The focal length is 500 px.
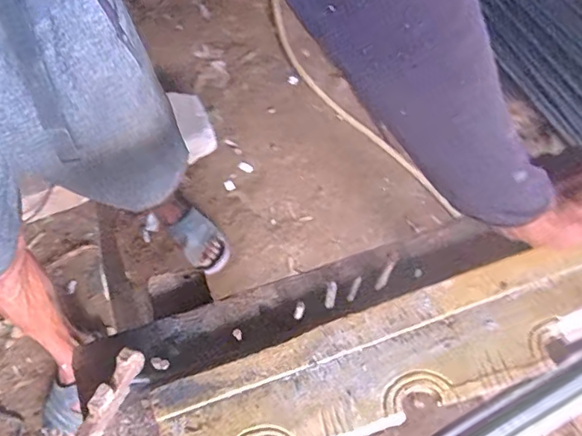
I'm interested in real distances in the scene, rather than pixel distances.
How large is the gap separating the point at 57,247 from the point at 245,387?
1.145 meters

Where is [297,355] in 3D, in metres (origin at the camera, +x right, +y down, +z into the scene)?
(0.004, 0.107, 0.389)

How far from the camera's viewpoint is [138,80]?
24.53 inches

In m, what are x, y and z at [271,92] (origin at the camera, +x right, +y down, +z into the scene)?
(-0.071, -0.435, 1.720)

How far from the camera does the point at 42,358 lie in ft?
3.834

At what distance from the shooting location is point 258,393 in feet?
1.227

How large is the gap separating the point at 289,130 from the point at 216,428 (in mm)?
1343

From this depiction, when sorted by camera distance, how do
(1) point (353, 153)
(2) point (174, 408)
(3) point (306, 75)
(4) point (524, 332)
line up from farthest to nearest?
(3) point (306, 75)
(1) point (353, 153)
(4) point (524, 332)
(2) point (174, 408)

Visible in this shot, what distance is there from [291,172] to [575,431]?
93.0 centimetres

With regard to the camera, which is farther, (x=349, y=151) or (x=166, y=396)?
(x=349, y=151)

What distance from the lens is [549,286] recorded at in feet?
1.430

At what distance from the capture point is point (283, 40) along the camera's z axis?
72.65 inches

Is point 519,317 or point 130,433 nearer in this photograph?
point 130,433

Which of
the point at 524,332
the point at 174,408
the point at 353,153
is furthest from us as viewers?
the point at 353,153

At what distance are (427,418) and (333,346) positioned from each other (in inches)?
31.81

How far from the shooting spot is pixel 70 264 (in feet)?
4.180

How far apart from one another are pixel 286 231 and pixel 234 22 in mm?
975

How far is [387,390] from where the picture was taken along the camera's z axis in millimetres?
384

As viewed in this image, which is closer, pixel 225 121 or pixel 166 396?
pixel 166 396

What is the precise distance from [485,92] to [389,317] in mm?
183

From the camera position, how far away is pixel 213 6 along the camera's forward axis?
1940 mm

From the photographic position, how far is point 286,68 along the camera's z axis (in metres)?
1.783

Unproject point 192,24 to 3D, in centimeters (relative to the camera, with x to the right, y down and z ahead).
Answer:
(-37.8, -74.3, 188.1)
